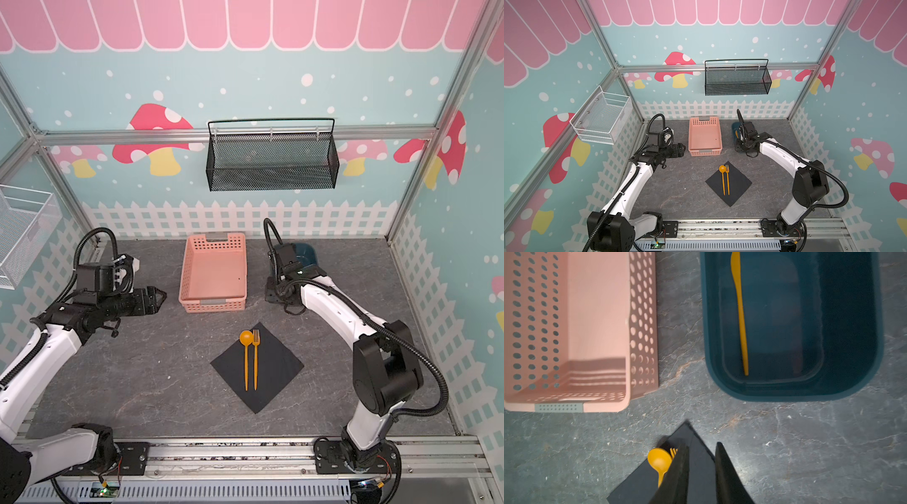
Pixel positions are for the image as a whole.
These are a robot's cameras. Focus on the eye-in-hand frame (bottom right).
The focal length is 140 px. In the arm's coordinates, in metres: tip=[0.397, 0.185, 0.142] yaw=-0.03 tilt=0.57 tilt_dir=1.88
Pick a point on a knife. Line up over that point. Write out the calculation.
Knife: pixel (740, 315)
Where the gripper would land: (717, 413)
Gap right in the picture ≈ 0.037 m
Gap up in the picture ≈ 0.138 m
Picture right, in the arm's axes = (cos(yaw), sin(yaw)) = (cos(-0.03), sin(-0.03)) = (1.000, -0.030)
Picture up, in the arm's axes = (-sin(yaw), cos(yaw)) = (0.030, 1.000)
Move = gap right · picture right + gap up · picture up = 0.037 · (1.000, -0.030) + 0.138 · (0.030, 1.000) = (0.041, 0.137) m
Target = tip + move = (0.397, 0.185) + (0.041, 0.137) = (0.438, 0.322) m
Length of the move = √(0.041² + 0.137²) = 0.143 m
Already lined up (within 0.02 m)? 0.143 ≥ 0.02, so no
